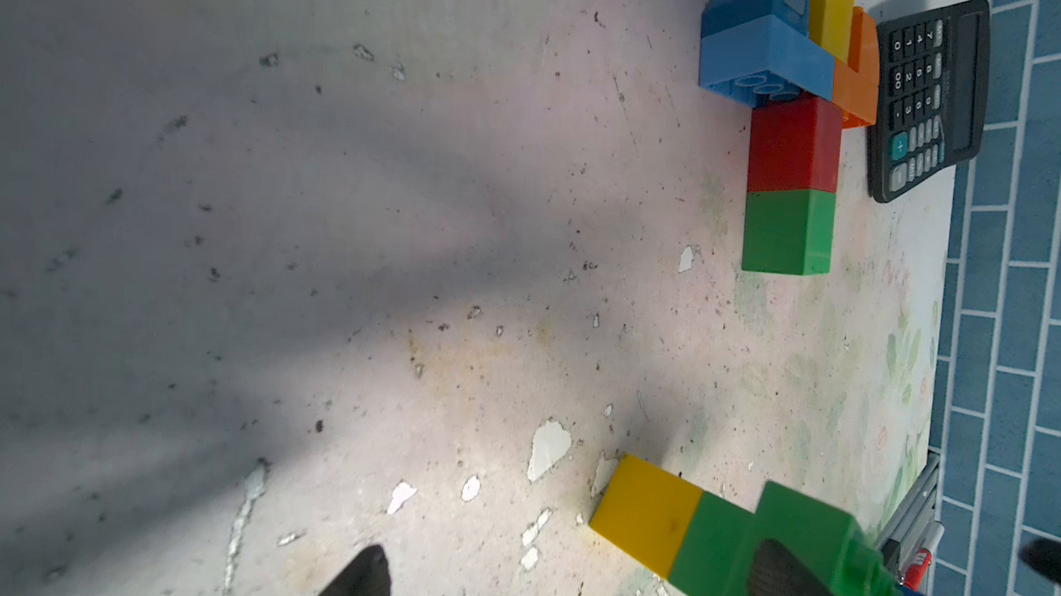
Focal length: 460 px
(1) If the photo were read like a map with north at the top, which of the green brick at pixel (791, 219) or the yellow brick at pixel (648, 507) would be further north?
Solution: the green brick
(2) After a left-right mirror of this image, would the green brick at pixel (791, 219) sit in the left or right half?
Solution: left
